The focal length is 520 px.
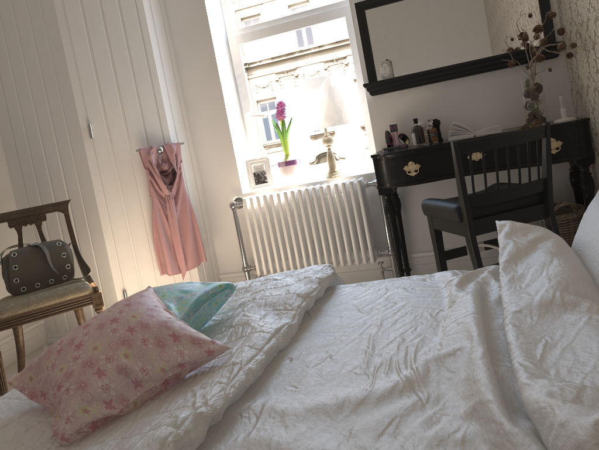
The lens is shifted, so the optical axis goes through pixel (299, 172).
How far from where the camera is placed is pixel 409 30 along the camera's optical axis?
121 inches

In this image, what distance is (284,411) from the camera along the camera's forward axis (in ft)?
3.09

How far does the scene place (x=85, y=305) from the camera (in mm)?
2558

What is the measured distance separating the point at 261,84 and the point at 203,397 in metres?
2.90

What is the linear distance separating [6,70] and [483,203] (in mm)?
2879

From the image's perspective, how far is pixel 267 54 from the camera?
363cm

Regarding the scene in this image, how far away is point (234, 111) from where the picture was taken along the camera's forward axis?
3623 millimetres

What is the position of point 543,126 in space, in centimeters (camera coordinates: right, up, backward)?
(102, 19, -216)

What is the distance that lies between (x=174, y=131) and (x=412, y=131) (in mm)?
1524

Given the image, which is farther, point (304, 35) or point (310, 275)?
point (304, 35)

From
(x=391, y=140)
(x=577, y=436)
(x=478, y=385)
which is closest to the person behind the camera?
(x=577, y=436)

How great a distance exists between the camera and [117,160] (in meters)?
3.16

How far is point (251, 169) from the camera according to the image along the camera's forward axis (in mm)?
3542

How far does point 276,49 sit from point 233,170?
2.93 feet

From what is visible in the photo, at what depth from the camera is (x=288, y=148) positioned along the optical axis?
3491 mm

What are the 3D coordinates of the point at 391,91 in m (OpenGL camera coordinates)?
(0.56, 0.50, -3.13)

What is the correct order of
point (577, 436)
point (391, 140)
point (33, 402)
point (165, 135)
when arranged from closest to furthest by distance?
point (577, 436)
point (33, 402)
point (391, 140)
point (165, 135)

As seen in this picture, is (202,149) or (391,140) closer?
(391,140)

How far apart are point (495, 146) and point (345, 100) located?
154cm

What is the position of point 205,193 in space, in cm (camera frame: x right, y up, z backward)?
(-66, -14, -361)

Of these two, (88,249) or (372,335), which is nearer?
(372,335)

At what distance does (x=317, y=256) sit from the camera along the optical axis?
3.25m

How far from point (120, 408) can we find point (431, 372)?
0.60 m
